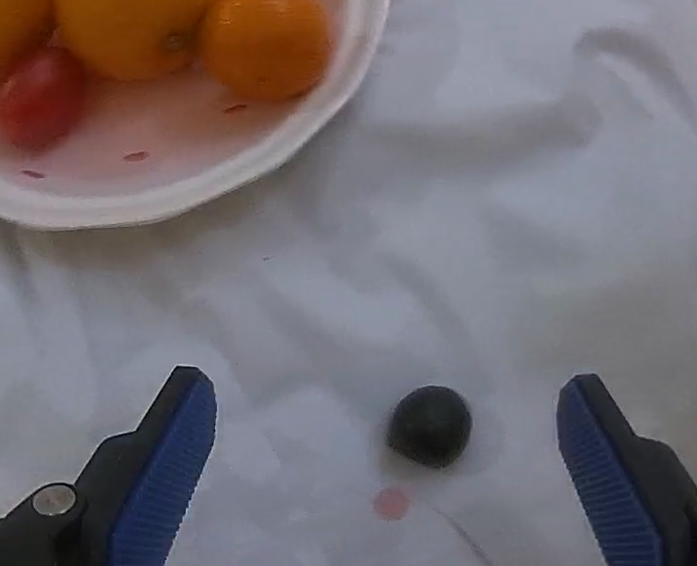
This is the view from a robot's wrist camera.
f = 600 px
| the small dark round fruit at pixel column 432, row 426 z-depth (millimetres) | 166 |
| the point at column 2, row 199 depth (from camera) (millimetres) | 162 |
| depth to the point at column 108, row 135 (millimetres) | 198 |
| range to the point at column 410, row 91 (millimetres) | 207 |
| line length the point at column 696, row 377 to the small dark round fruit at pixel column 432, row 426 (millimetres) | 86 |
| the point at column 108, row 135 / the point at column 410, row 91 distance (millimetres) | 110 |
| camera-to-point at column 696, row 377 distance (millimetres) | 166 |
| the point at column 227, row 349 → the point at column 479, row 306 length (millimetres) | 79 |
